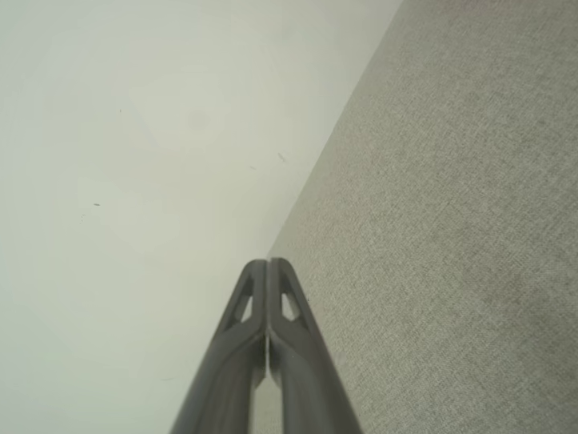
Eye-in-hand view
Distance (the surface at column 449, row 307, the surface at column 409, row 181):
11.2 cm
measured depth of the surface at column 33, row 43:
53.5 cm
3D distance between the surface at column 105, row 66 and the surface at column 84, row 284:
37.0 cm
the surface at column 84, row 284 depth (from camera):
69.0 cm
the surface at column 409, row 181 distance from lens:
29.0 cm
